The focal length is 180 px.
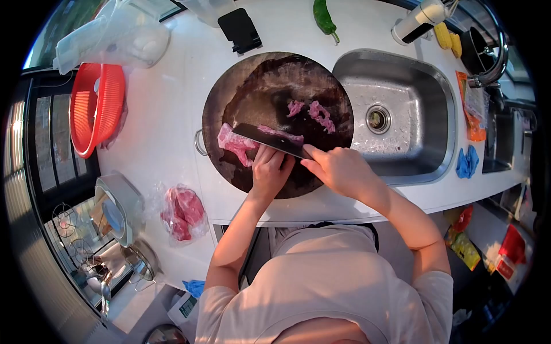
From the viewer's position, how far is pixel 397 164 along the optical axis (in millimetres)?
590

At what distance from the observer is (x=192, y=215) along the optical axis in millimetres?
464

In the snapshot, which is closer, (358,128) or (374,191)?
(374,191)

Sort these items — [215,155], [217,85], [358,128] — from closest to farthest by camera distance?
[217,85] < [215,155] < [358,128]

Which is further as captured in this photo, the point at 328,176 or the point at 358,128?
the point at 358,128

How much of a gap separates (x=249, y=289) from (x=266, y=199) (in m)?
0.19

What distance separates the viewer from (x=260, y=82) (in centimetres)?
34.3

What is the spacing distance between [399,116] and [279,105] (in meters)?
0.51

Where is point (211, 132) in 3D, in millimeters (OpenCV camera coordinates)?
(-150, -90, 387)

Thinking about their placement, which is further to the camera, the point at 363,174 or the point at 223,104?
the point at 223,104

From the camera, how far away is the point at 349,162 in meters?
0.25

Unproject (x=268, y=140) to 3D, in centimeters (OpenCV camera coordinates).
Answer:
(-1.4, -5.4, 30.8)

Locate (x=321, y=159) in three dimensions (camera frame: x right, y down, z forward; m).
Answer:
(0.072, -0.019, 0.272)

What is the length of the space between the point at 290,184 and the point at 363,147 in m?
0.37

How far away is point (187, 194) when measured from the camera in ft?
1.49

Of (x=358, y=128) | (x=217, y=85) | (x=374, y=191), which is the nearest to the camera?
(x=374, y=191)

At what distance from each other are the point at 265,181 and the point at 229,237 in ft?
0.49

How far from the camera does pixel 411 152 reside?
21.96 inches

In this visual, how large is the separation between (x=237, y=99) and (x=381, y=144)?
0.54 meters

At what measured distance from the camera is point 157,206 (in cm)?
47.5

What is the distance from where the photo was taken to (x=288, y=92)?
34.4cm

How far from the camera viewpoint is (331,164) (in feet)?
0.84

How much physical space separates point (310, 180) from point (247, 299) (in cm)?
27.7
